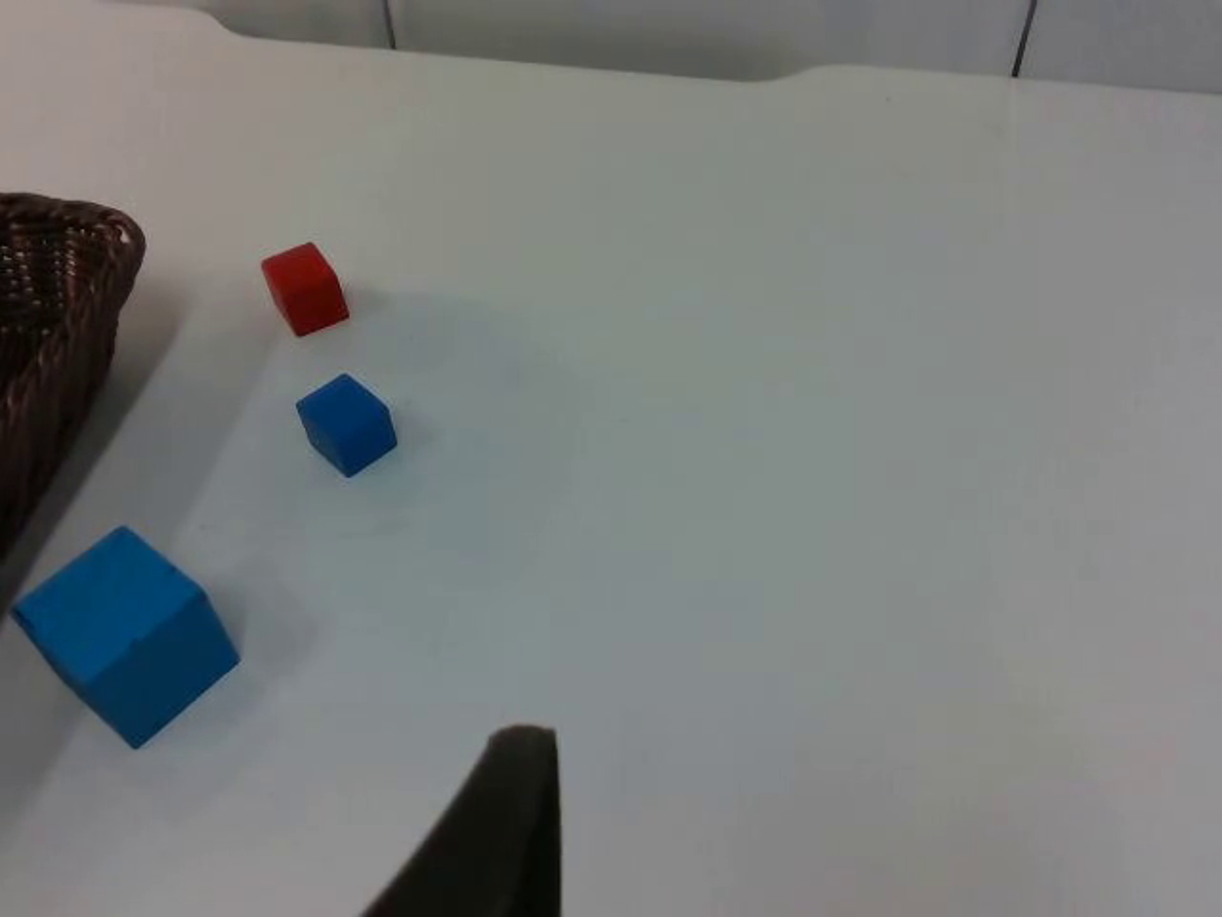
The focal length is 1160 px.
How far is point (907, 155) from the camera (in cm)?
66.8
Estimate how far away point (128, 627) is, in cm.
40.8
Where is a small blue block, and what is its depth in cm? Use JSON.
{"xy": [346, 421], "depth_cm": 50.3}
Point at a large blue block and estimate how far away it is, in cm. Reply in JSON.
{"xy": [126, 633], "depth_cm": 40.7}
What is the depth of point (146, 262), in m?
0.62
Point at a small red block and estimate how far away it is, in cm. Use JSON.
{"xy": [302, 287], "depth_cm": 56.0}
